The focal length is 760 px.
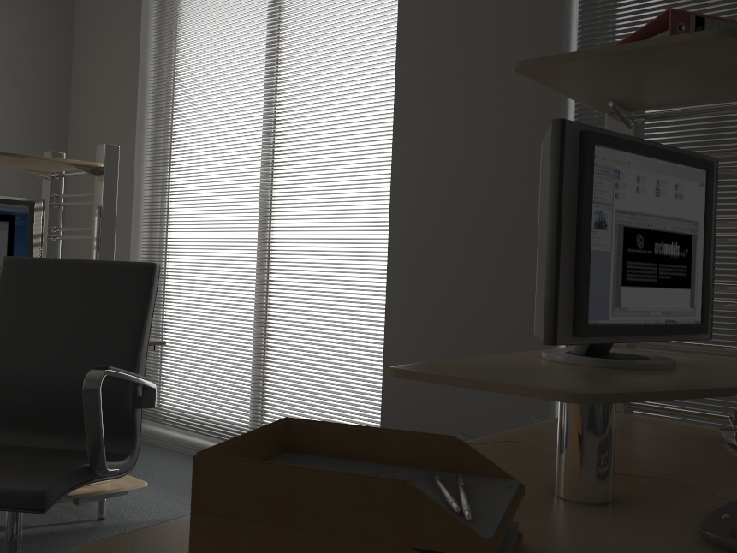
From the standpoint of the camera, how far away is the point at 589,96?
1.71 metres

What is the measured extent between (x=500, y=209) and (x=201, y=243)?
212 cm

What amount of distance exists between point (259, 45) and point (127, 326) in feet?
7.67

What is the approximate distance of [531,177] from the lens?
295cm

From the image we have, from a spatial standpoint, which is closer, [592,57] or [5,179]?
[592,57]

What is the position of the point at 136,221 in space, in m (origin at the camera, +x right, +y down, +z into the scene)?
(-1.44, -0.34, 4.67)

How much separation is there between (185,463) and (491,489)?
3433 millimetres

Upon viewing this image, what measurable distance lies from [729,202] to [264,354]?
8.10 ft

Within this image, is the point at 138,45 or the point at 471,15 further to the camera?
the point at 138,45

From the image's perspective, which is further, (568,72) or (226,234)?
(226,234)

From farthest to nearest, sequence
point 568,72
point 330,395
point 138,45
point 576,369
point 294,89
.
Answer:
point 138,45 > point 294,89 > point 330,395 > point 568,72 > point 576,369

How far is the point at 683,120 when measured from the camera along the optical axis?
2666 mm

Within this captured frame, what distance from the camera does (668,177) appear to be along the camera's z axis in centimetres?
144

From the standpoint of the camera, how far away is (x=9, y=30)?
481cm

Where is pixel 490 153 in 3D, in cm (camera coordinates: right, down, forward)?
(49, -50, 307)

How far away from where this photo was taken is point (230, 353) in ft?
14.2

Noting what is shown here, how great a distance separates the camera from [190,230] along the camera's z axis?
4577 millimetres

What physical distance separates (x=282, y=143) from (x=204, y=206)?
2.20 ft

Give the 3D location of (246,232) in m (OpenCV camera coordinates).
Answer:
(-0.68, -0.25, 4.25)

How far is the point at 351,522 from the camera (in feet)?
2.36

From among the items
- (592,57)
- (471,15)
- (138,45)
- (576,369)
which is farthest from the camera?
(138,45)

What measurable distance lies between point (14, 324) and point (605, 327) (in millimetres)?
1706

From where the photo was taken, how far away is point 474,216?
3106 millimetres
